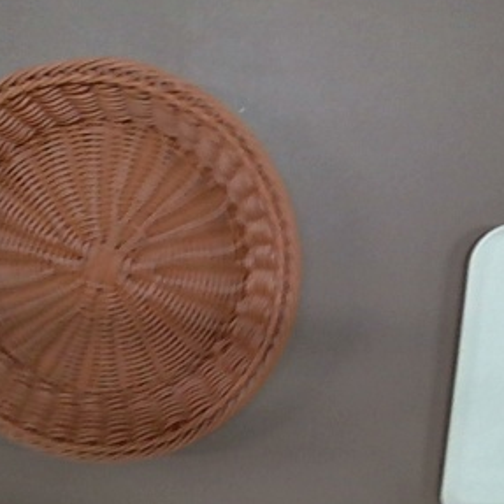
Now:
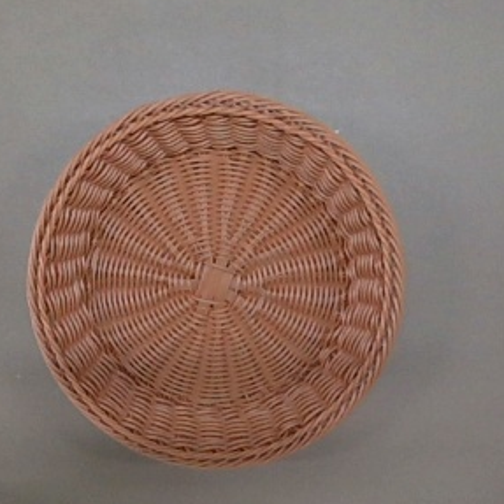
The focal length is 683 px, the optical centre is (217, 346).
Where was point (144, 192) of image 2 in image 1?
[31, 162]
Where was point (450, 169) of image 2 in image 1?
[359, 159]
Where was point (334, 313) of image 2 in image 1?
[229, 304]
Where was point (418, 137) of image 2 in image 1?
[327, 123]
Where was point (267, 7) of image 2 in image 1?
out of view
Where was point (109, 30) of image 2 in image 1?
out of view
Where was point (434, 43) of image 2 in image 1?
[348, 22]
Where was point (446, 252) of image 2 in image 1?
[352, 246]
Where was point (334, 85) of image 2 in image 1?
[240, 60]
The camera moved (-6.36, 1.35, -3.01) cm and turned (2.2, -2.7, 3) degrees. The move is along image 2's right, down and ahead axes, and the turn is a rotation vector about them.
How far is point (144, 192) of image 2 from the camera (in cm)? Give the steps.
Same point in image 1: (31, 162)
Lens distortion: small
Without the rotation = (31, 162) rotated by (-2.2, 2.7, -3) degrees = (58, 201)
Shift in x = 58 - 144 = -86 px
Pixels from centre = 58 - 217 = -159 px
Depth = (focal length · move right - pixels from centre · move ahead) / shift = (683 · (-6.36) - (-159) · (-3.01)) / (-86) = (-4343.88 - 478.59) / (-86) = -4822.47 / (-86) = 56.1 cm
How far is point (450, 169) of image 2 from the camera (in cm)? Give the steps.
Same point in image 1: (359, 159)
Lens distortion: small
Without the rotation = (359, 159) rotated by (-2.2, 2.7, -3) degrees = (382, 177)
Shift in x = 382 - 450 = -68 px
Pixels from centre = 382 - 217 = 165 px
Depth = (focal length · move right - pixels from centre · move ahead) / shift = (683 · (-6.36) - 165 · (-3.01)) / (-68) = (-4343.88 - (-496.65)) / (-68) = -3847.23 / (-68) = 56.6 cm
